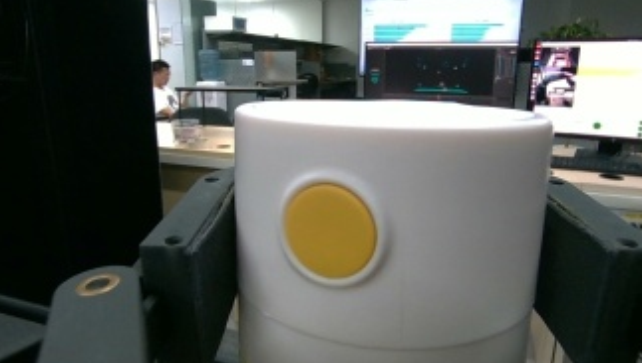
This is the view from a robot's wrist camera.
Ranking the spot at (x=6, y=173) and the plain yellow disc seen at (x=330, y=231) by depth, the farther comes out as the spot at (x=6, y=173).
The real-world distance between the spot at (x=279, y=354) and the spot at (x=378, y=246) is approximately three centimetres.
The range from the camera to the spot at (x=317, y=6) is five hundred eighty-four centimetres.
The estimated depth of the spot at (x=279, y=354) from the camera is seven centimetres.
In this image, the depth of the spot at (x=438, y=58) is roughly one hundred eighty centimetres.
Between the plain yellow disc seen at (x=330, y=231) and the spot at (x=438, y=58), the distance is one hundred eighty-eight centimetres.
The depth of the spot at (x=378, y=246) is six centimetres.
